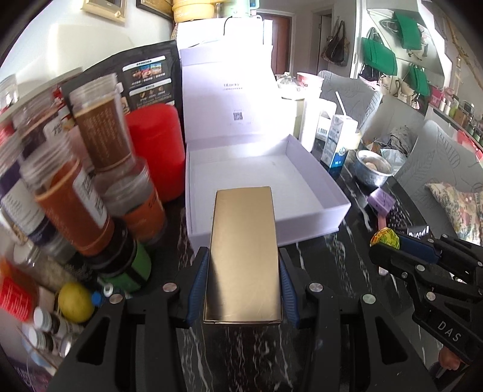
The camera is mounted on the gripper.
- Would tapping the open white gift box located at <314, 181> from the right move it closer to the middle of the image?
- yes
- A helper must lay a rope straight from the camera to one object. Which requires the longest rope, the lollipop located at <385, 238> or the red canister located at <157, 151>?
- the red canister
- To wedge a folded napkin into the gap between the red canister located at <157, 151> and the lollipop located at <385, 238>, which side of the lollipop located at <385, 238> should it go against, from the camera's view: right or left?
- left
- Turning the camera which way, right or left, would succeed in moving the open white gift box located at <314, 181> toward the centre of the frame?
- right
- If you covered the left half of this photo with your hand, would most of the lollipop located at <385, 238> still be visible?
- yes
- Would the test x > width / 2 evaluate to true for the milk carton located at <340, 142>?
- yes
